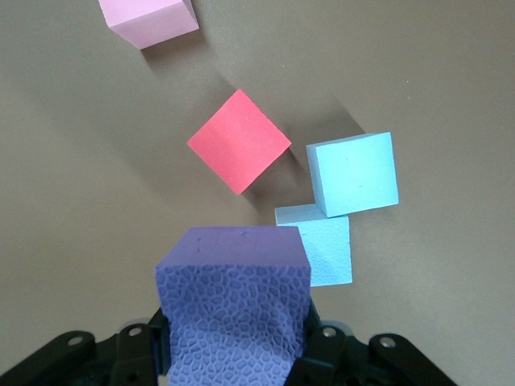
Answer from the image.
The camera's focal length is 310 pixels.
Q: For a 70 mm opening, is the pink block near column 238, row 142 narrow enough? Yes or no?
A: Yes
